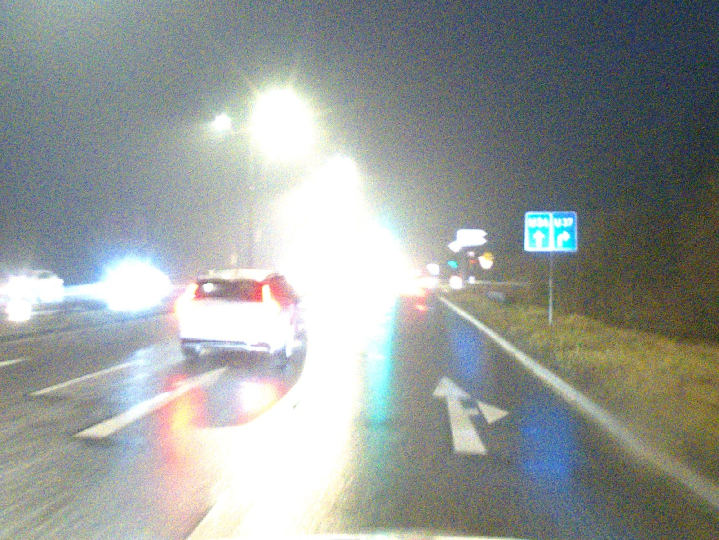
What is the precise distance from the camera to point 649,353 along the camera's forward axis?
1279 centimetres

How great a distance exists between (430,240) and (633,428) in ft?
204

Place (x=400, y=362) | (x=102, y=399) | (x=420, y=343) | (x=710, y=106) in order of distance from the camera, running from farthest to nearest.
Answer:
(x=420, y=343) → (x=400, y=362) → (x=102, y=399) → (x=710, y=106)

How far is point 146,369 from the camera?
1065 cm

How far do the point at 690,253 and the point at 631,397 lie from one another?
11.4 meters

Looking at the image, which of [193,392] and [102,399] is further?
[193,392]

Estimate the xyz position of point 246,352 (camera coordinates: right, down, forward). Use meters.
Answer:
(-1.71, 1.18, 10.88)

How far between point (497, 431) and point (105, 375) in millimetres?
5757

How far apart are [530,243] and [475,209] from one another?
167ft

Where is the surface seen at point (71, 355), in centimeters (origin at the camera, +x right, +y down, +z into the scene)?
(-488, 138, 1218)

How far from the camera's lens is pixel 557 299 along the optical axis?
27.2m

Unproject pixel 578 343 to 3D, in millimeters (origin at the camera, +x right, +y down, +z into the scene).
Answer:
(4213, 1339, 14088)

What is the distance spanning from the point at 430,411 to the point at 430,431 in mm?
955

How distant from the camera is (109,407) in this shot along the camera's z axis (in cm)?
781

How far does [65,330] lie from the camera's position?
16529 millimetres

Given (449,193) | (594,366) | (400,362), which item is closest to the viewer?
(594,366)

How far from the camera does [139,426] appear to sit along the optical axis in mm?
6999

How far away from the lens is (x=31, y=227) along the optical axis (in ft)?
190

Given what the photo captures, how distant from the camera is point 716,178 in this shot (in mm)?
6554

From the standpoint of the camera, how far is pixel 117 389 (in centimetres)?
904

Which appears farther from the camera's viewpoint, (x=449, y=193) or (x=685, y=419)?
(x=449, y=193)

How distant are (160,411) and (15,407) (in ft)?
5.07

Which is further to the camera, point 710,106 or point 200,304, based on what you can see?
point 200,304
